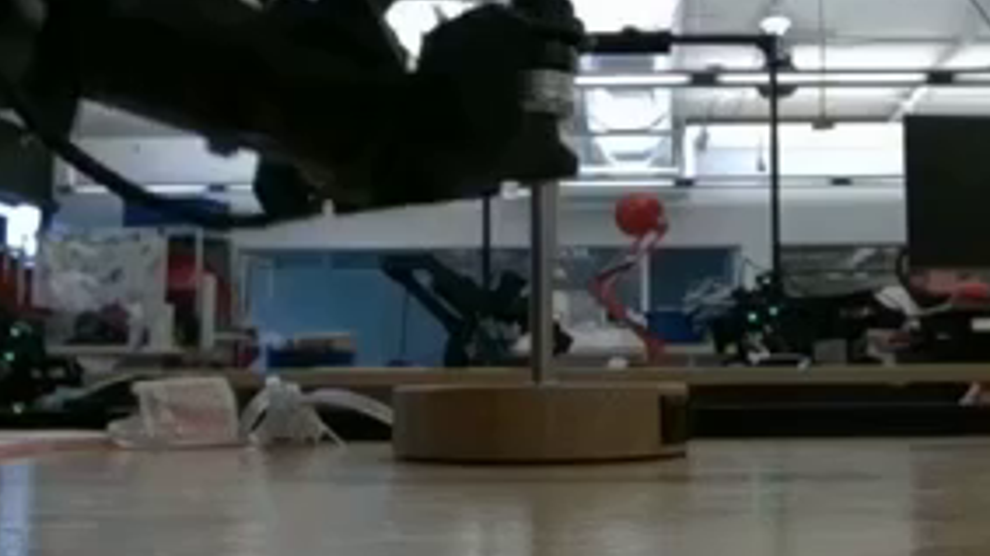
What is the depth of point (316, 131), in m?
0.450
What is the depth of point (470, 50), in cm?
41.9
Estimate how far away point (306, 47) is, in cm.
44.6
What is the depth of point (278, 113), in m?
0.438
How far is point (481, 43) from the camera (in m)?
0.419
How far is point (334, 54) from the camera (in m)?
0.455
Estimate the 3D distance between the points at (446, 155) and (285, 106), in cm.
7.0
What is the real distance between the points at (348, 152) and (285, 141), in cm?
2.5
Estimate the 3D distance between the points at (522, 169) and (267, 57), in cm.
11.4
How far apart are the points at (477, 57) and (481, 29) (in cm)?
1.1
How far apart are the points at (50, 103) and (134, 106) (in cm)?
3.1
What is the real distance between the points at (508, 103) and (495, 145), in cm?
1.8
